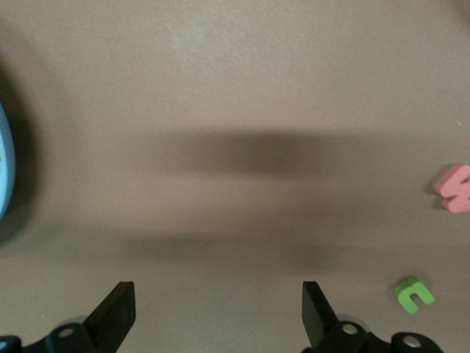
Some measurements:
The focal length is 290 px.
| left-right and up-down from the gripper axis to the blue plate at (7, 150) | left by 13.6 cm, up by 7.9 cm |
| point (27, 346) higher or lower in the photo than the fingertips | lower |
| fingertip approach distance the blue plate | 2.2 cm |
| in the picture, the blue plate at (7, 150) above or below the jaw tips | above |
